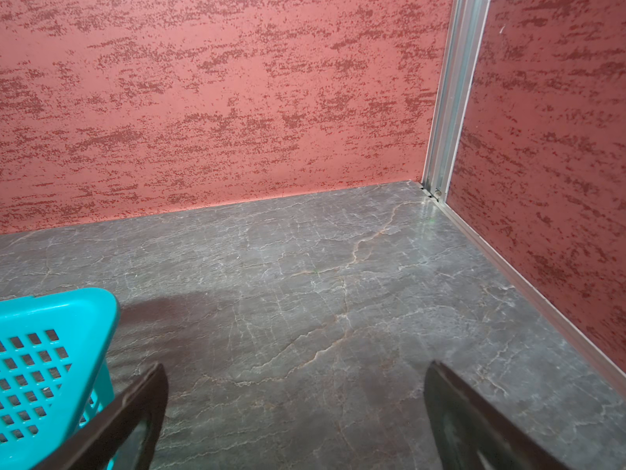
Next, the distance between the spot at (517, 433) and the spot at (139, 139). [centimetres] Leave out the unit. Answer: 50.2
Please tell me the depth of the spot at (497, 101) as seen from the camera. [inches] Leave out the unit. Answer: 14.2
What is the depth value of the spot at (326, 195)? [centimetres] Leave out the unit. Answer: 44.9
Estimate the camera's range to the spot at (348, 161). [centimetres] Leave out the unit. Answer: 47.0
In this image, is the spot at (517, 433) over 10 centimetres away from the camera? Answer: no
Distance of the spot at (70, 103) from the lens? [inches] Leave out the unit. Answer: 14.0
